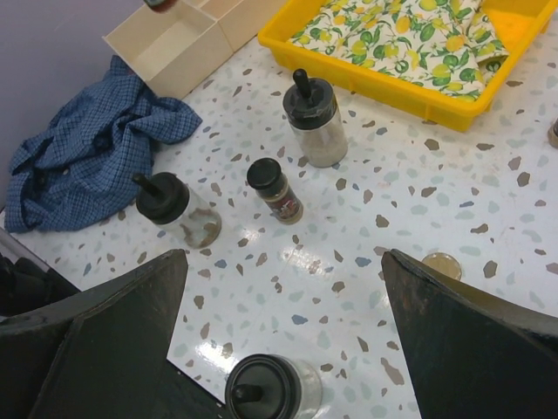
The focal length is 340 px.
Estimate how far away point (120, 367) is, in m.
0.092
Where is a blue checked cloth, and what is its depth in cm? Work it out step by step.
Location: (72, 170)
Edge pixels: (17, 231), (154, 94)
Apparent size = sqrt((154 - 17)**2 + (231 - 94)**2) = 194 px
Real size ~ 34.7 cm
Depth = focal length * real size / apparent size = 340 * 34.7 / 194 = 60.8 cm
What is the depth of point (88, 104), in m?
0.613
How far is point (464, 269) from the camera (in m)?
0.376
